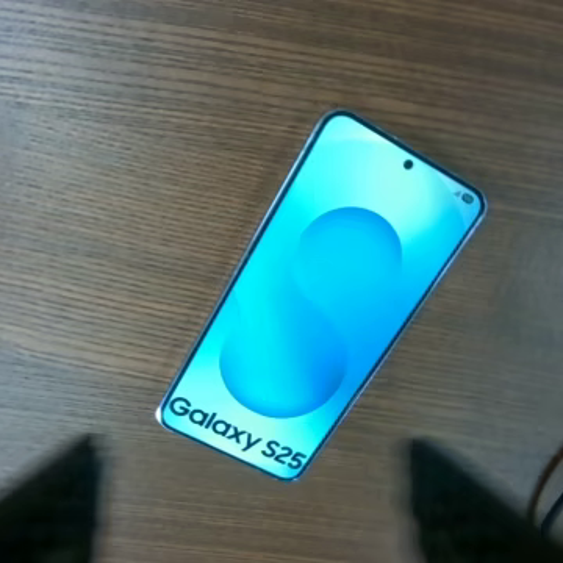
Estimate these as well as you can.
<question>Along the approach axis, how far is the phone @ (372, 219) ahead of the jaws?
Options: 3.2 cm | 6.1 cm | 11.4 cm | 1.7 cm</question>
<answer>11.4 cm</answer>
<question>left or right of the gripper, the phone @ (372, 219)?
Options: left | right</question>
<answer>right</answer>
